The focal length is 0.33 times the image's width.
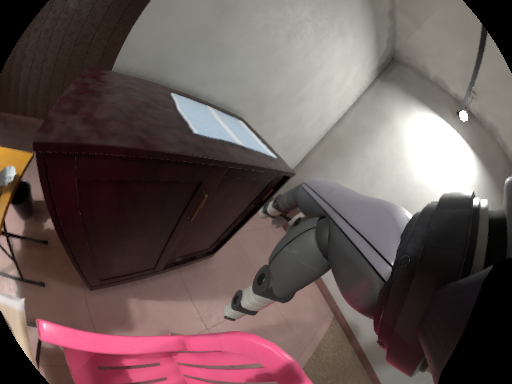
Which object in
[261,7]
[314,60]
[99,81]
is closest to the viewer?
[99,81]

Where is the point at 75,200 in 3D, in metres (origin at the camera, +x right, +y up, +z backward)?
(-0.352, -0.017, -0.196)

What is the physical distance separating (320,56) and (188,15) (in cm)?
88.0

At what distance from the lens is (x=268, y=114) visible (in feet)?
3.538

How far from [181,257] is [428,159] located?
2198 millimetres

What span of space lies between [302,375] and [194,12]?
3.443 ft

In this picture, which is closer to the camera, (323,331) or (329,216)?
(329,216)

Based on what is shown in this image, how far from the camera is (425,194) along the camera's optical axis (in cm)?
101.8

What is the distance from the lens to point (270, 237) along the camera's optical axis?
1.777 meters

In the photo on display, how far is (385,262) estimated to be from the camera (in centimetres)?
3.7

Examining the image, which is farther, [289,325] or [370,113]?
[370,113]

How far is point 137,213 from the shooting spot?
0.361 meters

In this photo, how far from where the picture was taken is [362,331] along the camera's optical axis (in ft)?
3.714

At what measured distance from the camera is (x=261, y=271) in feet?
0.322

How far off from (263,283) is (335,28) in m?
1.355

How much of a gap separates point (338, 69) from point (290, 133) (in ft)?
2.387

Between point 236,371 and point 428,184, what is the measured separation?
1890mm

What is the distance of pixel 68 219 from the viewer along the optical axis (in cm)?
20.1

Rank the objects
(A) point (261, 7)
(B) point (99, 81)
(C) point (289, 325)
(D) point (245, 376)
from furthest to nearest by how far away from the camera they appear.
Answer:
1. (C) point (289, 325)
2. (A) point (261, 7)
3. (B) point (99, 81)
4. (D) point (245, 376)

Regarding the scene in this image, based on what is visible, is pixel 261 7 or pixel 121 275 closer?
pixel 261 7

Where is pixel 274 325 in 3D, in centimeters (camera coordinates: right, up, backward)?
(13.7, -99.1, -98.6)

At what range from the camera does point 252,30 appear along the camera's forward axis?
524 mm

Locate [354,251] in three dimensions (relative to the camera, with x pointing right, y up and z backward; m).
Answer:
(0.033, -0.020, -0.048)
